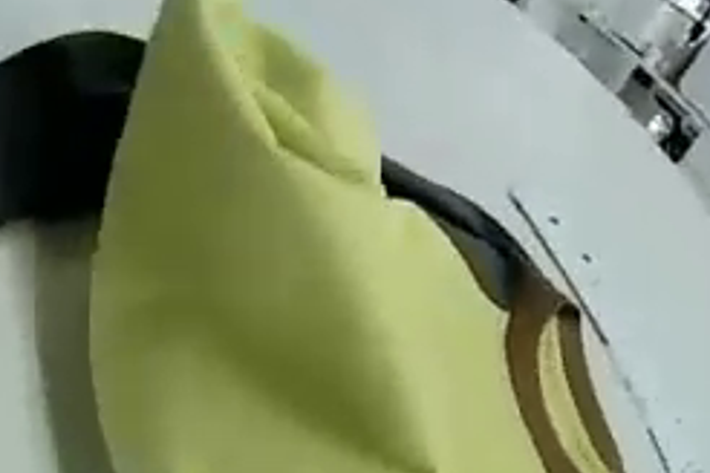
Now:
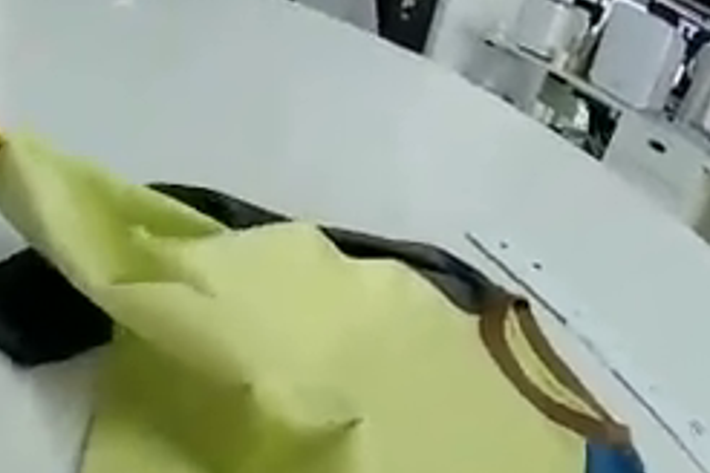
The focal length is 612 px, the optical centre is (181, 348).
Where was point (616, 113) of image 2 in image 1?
[695, 131]
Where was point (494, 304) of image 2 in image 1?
[533, 302]
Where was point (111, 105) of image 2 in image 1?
out of view
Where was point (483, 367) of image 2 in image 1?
[488, 390]
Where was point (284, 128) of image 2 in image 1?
[317, 16]
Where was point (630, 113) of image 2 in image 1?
out of view
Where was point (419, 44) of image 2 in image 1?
out of view
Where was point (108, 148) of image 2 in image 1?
out of view
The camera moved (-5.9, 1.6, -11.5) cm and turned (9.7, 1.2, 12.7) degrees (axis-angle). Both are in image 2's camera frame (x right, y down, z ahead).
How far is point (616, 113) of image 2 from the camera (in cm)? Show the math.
Match in image 1: (695, 131)
Lens distortion: too large to triangulate
Depth by eye ≈ 175.9 cm
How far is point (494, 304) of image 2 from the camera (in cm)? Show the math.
Match in image 1: (533, 302)
Lens distortion: too large to triangulate
Depth by eye ≈ 39.0 cm
